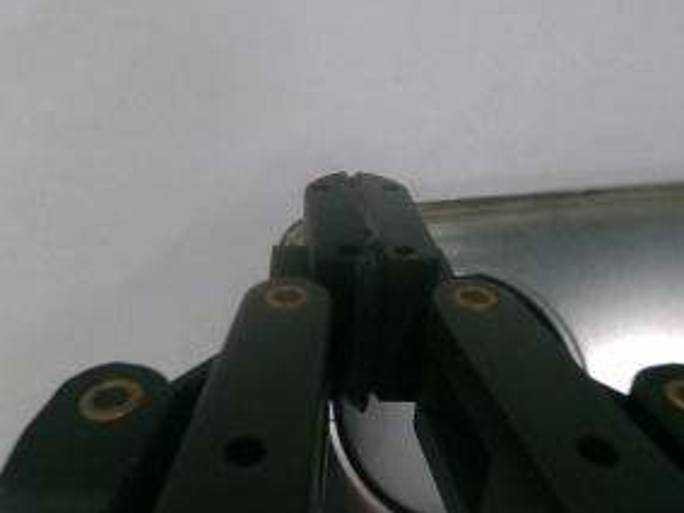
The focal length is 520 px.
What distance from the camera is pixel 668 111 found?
13.4 cm

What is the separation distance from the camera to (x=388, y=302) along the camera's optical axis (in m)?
0.08

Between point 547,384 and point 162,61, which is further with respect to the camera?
point 162,61

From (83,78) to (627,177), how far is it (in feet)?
0.43

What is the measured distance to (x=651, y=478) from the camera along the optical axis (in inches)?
1.96

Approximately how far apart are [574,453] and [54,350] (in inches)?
3.89

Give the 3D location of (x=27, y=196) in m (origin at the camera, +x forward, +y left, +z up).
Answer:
(0.112, 0.069, 0.013)

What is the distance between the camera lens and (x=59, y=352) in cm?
10.6

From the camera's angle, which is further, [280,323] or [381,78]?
[381,78]

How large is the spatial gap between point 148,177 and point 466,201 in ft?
0.24

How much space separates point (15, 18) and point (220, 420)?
118mm

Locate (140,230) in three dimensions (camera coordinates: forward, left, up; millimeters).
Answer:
(113, 44, 6)

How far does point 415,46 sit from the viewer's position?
0.13 m

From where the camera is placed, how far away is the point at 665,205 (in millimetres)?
128

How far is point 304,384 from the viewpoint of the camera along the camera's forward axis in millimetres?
61

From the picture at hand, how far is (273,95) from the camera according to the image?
123mm

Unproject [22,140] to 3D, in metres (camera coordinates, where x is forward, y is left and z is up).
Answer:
(0.114, 0.072, 0.026)

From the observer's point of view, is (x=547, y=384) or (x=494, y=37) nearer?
(x=547, y=384)

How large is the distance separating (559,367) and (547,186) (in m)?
0.07

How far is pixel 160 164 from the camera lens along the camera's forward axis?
0.383 ft

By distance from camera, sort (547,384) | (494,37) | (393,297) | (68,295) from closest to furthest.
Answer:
(547,384), (393,297), (68,295), (494,37)

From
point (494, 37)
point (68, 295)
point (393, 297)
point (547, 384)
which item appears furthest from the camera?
point (494, 37)

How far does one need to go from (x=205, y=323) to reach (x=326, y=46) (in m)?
0.07
